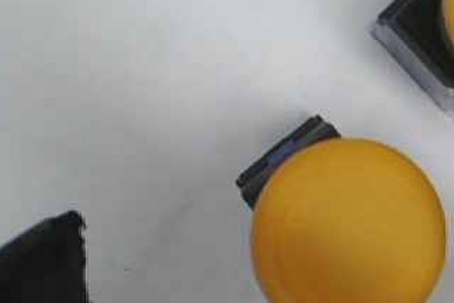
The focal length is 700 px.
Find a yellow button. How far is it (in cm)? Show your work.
Pixel: (349, 237)
Endpoints: (265, 294), (421, 169)
Size in the image = √((421 − 265)² + (294 − 169)²) = 200 px
Physical size ≈ 3.8 cm
Depth = focal length × physical size / size in the image = 700 × 3.8 / 200 = 13.3 cm
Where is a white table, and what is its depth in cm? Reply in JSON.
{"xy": [159, 46], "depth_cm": 20.3}
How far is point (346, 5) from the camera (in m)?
0.210
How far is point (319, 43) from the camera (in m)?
0.209
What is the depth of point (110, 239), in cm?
20.0
